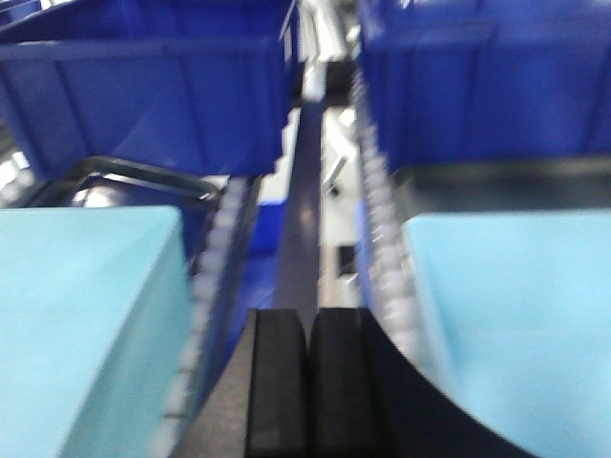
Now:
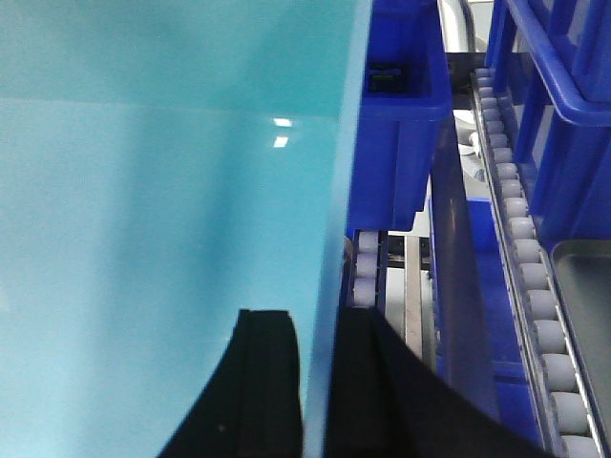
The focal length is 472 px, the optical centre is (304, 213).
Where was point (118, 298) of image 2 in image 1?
out of view
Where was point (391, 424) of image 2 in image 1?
on the gripper
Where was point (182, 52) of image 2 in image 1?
out of view
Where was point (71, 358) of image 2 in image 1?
out of view
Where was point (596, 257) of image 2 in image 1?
[431, 179]
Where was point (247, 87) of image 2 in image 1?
out of view
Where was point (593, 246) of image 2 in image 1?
[429, 172]
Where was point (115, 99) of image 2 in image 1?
out of view
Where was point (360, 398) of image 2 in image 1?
on the gripper
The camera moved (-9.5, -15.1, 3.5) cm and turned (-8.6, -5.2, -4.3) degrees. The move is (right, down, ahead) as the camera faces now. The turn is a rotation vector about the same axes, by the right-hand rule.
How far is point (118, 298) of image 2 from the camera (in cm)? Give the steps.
In image 1: out of view, so can't triangulate
Depth ≈ 20.5 cm
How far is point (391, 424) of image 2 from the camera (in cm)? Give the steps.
In image 1: it moves with the camera, so can't triangulate
Depth ≈ 7.8 cm
